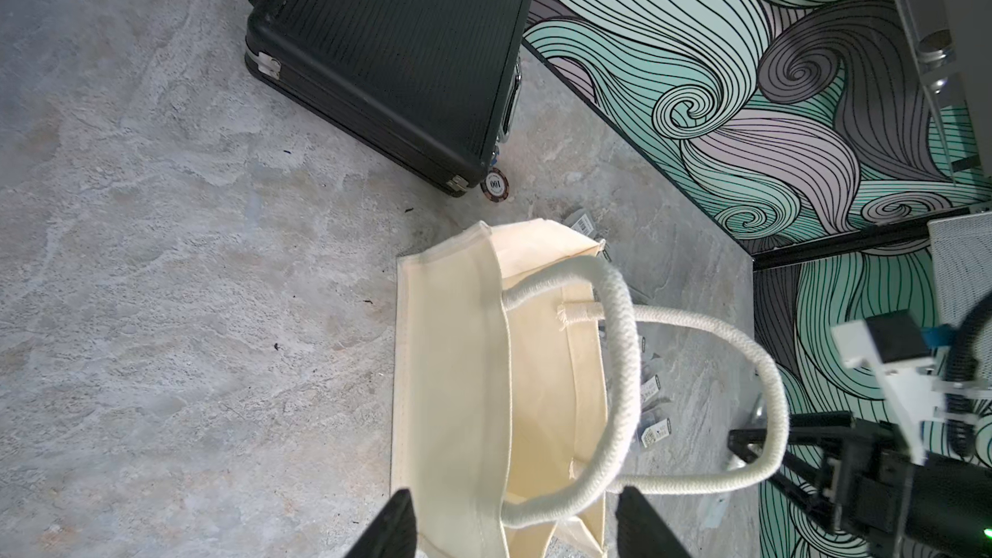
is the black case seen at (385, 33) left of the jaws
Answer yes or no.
yes

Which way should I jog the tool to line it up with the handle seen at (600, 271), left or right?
right

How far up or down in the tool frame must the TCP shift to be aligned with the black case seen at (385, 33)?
0.122 metres up

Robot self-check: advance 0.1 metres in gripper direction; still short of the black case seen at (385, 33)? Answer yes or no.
yes

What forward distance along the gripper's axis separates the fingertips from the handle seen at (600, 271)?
0.088 metres

